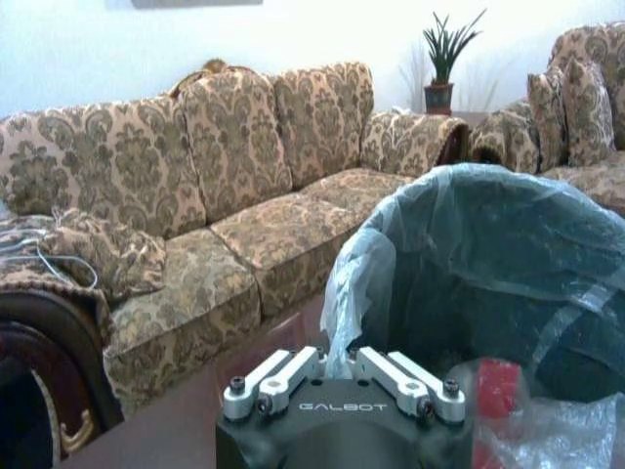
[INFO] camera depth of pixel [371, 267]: 9.1in
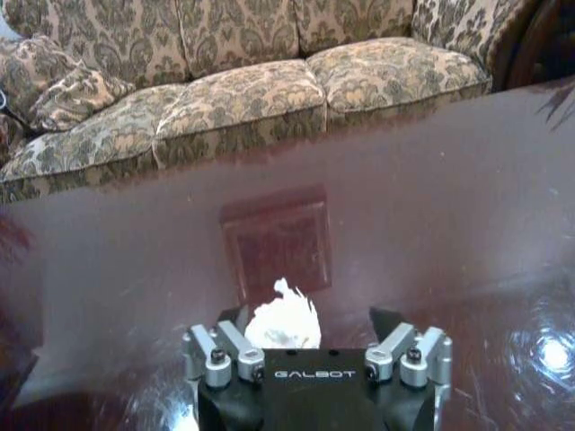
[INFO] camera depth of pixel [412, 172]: 17.4in
